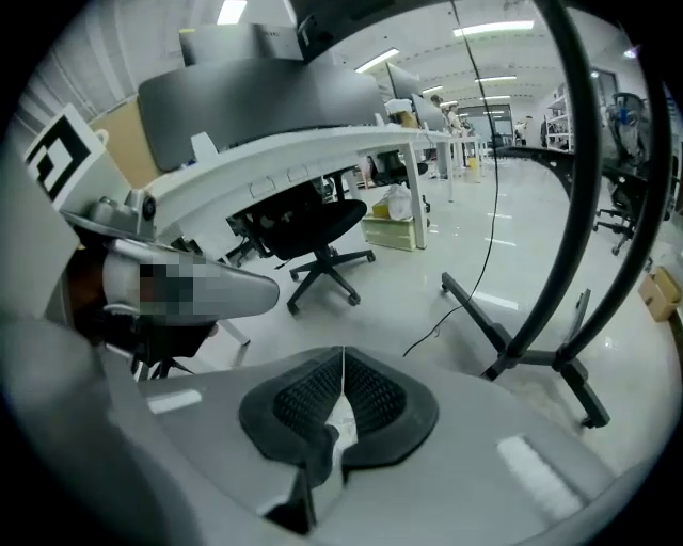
**Question:** How much further away from here is point (415, 320) than point (215, 215)?
A) 14.2in
B) 8.5in
**Answer:** A

**Question:** Can you estimate how far point (258, 269) is from point (462, 246)?
A) 31.6in
B) 72.8in
C) 20.8in
D) 48.0in
**Answer:** B

**Question:** Not the pixel distance, the real one: how far is point (233, 365) from point (215, 215)?
A) 32.7in
B) 65.8in
**Answer:** A

**Question:** Which of point (258, 269) and point (233, 365) is the camera farther from?
A) point (233, 365)
B) point (258, 269)
**Answer:** B

